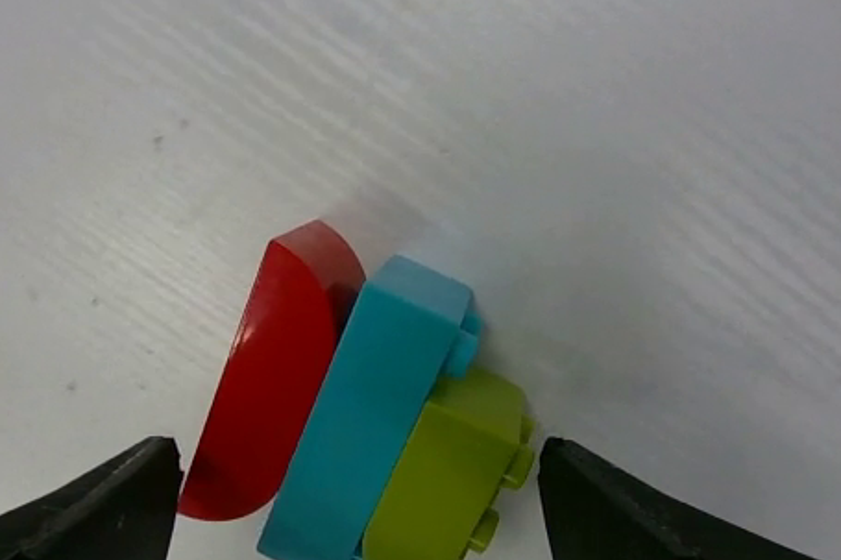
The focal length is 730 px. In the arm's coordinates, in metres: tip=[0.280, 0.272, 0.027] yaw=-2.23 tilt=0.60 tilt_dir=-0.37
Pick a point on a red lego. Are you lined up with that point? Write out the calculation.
Red lego: pixel (267, 374)
Going straight down, the gripper lands at: (356, 453)
Error right in the picture ≈ -0.015 m
Error up in the picture ≈ 0.018 m
Picture right, in the arm's axes = (cos(yaw), sin(yaw)) = (cos(-2.23), sin(-2.23)) = (-0.612, -0.790)
Picture up, in the arm's axes = (-sin(yaw), cos(yaw)) = (0.790, -0.612)
Move = error right × picture right + error up × picture up = -0.015 × (-0.612, -0.790) + 0.018 × (0.790, -0.612) = (0.023, 0.001) m
Goal = tip + move = (0.280, 0.272) + (0.023, 0.001) = (0.303, 0.273) m
Distance to move = √(0.023² + 0.001²) = 0.023 m
Lined up (within 0.02 m)? 0.023 ≥ 0.02, so no
